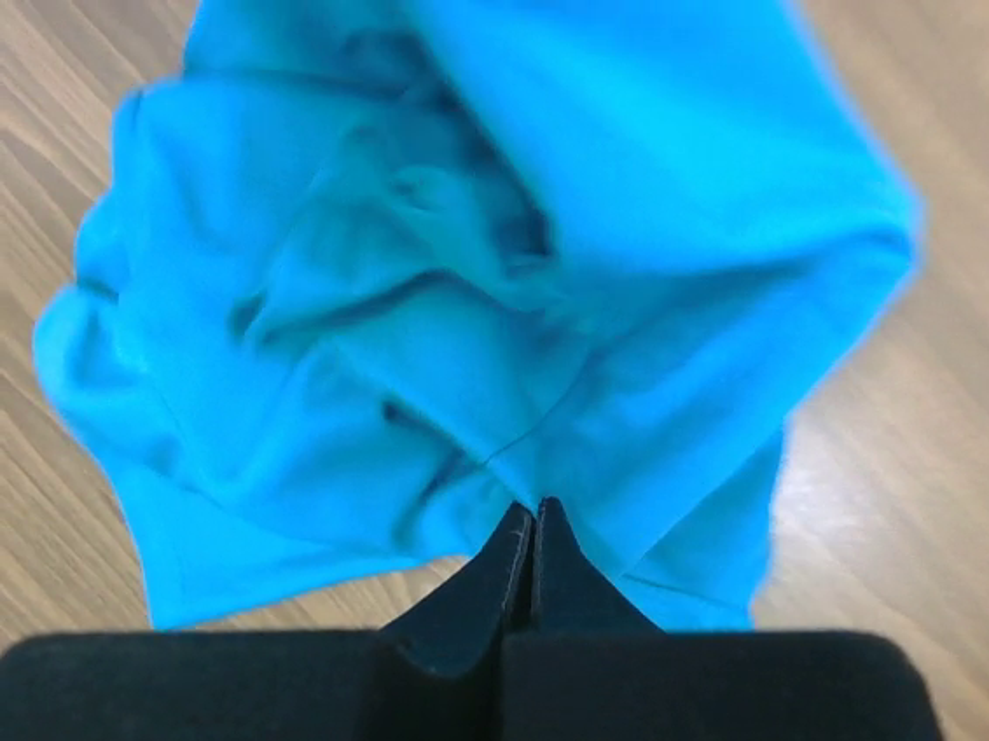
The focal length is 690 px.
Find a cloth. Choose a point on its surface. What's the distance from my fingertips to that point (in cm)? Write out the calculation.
Where the fingertips would meet: pixel (535, 514), depth ~ 14.9 cm
Cloth: pixel (428, 263), depth ~ 21.6 cm
Forward = object depth - fingertip depth = 21.6 - 14.9 = 6.7 cm
Right of the fingertips ~ -3.7 cm
Down from the fingertips ~ -7.0 cm
Straight-line distance = sqrt(forward**2 + right**2 + down**2) = sqrt(6.7**2 + (-3.7)**2 + (-7.0)**2) = 10.4 cm
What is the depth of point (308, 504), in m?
0.23
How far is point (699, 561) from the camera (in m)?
0.24
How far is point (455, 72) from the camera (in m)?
0.19
